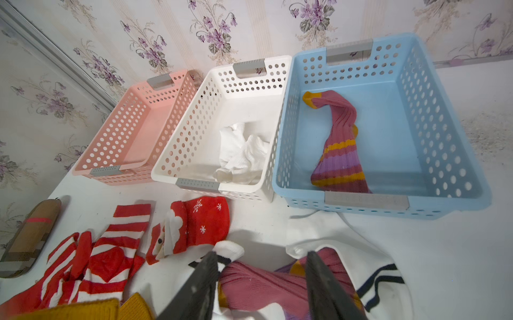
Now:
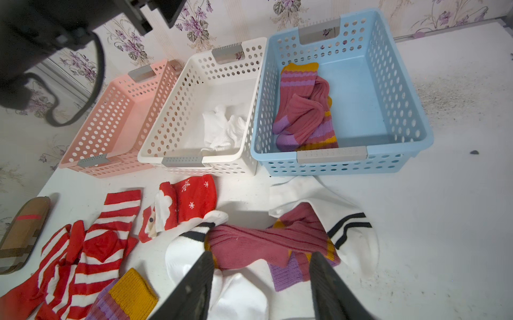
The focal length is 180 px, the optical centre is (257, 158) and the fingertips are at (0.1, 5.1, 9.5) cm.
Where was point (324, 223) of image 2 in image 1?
[352, 276]
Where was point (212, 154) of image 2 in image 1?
[228, 176]
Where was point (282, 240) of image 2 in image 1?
[303, 292]
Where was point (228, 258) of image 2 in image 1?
[239, 298]
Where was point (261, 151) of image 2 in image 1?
[282, 182]
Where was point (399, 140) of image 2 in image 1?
[440, 186]
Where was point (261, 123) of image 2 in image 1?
[283, 151]
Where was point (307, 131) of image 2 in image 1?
[333, 163]
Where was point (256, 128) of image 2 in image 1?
[279, 158]
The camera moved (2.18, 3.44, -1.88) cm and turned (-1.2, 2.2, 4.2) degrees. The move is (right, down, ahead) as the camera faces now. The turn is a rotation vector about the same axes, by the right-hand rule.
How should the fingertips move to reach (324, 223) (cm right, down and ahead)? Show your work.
Same point in image 1: (352, 276)
Lens distortion: small
Without the rotation = (352, 276) rotated by (1.2, -2.2, -4.2) degrees = (350, 262)
Shift in y = 262 - 223 = 39 px
Pixels from centre = 262 - 158 = 104 px
Depth = (focal length · move down - pixels from centre · move ahead) / shift = (180 · 3.44 - 104 · (-1.88)) / 39 = (619.2 - (-195.52)) / 39 = 814.72 / 39 = 20.9 cm
Right of the camera ≈ 7.7 cm
Down from the camera ≈ 7.0 cm
From the fingertips = (right, down, depth) - fingertips = (7.7, 7.0, 20.9) - (0.1, 5.1, 9.5) = (7.6, 1.9, 11.4) cm
Between the fingers? no
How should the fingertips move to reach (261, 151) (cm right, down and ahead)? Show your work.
Same point in image 1: (282, 182)
Lens distortion: small, but non-square pixels can throw off triangulation
Estimated depth ≈ 28.5 cm
Right of the camera = (x - centre x) · depth / focal length = (261 - 257) · 28.5 / 180 = 0.6 cm
Down from the camera = (y - centre y) · depth / focal length = (151 - 158) · 28.5 / 180 = -1.1 cm
From the fingertips = (right, down, depth) - fingertips = (0.6, -1.1, 28.5) - (0.1, 5.1, 9.5) = (0.5, -6.2, 19.0) cm
Between the fingers? no
